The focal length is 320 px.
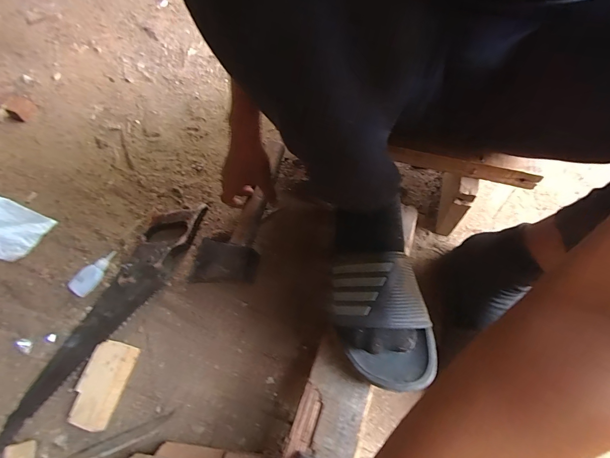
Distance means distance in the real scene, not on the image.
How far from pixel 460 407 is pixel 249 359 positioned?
324 mm

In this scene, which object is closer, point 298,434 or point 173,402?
point 298,434

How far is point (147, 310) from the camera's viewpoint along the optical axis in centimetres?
48.3

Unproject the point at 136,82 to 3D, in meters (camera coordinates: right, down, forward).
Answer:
(-0.410, -0.355, 0.776)

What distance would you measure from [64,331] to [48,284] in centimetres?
9.1

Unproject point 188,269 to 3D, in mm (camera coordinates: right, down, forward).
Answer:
(-188, 66, 516)

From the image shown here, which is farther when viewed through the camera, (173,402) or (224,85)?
(224,85)

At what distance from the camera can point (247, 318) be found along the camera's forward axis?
18.40 inches

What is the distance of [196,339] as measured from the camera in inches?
18.13

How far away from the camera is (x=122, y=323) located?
0.47 metres

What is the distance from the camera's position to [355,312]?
1.108 feet

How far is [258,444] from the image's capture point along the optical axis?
400 millimetres

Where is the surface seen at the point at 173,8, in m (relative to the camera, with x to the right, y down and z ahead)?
(-0.384, -0.640, 0.929)

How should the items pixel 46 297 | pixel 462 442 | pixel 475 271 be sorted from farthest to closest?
pixel 46 297 → pixel 475 271 → pixel 462 442

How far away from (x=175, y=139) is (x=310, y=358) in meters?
0.52

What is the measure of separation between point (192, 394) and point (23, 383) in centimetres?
23.7

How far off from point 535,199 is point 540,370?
48.9 centimetres

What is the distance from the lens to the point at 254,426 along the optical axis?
1.346ft

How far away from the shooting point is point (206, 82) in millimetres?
754

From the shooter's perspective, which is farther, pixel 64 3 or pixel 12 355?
pixel 64 3

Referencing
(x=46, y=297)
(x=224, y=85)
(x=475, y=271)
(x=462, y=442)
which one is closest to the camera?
(x=462, y=442)

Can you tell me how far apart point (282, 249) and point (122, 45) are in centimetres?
76.7

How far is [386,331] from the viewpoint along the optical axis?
32.5cm
